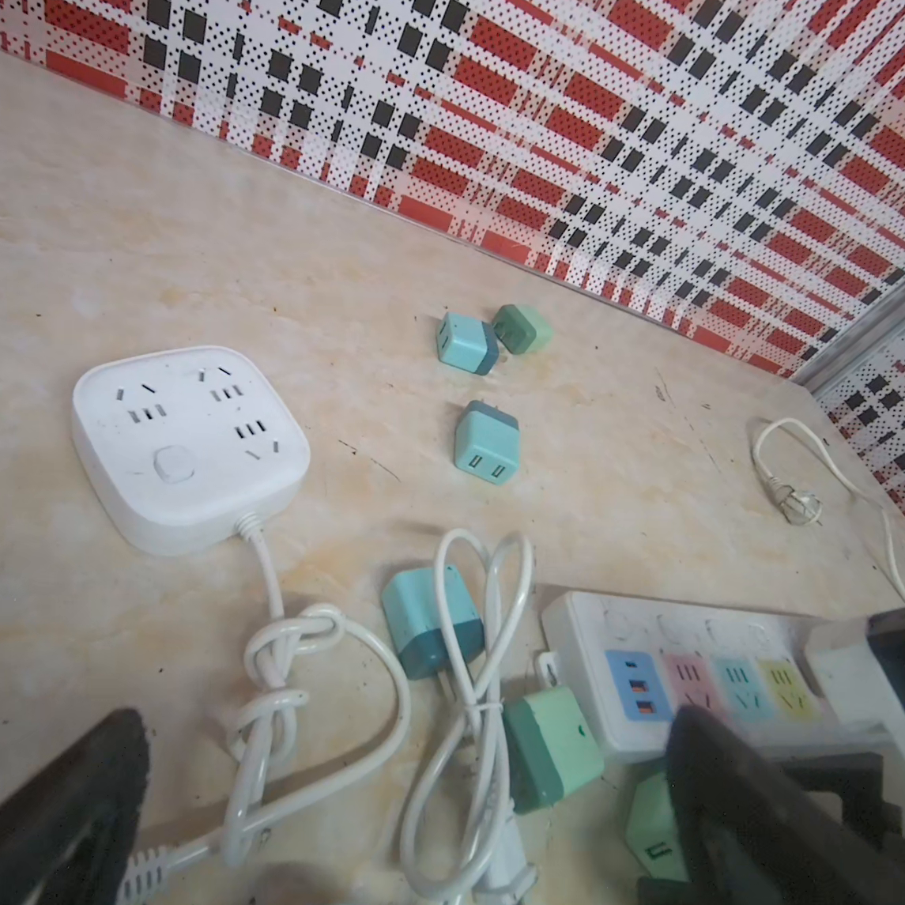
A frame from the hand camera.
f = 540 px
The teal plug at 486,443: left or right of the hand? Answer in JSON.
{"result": "right"}

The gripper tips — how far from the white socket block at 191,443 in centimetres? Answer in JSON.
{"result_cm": 20.0}

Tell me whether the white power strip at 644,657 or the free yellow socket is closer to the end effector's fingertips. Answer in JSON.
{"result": "white power strip"}

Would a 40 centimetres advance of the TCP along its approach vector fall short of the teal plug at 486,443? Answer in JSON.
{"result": false}

